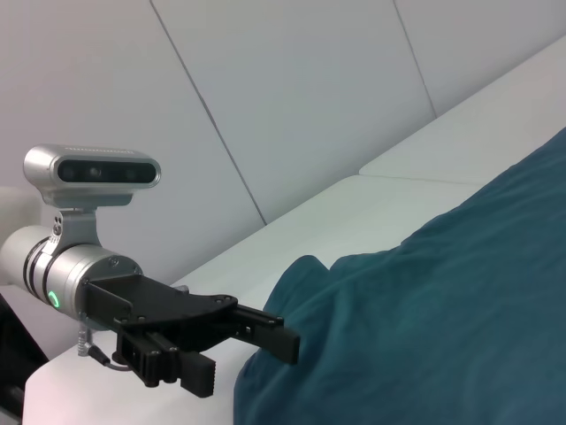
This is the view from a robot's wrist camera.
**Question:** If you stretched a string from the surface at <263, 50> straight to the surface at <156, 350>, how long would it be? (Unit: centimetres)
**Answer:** ~67.2cm.

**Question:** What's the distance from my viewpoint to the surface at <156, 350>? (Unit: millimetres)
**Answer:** ~295mm.

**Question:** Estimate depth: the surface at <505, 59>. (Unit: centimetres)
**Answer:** ~105.0cm.

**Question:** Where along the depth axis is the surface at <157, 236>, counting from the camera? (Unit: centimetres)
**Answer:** ~86.2cm.

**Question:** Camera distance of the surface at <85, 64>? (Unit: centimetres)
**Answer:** ~77.6cm.

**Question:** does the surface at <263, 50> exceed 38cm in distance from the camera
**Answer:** Yes.

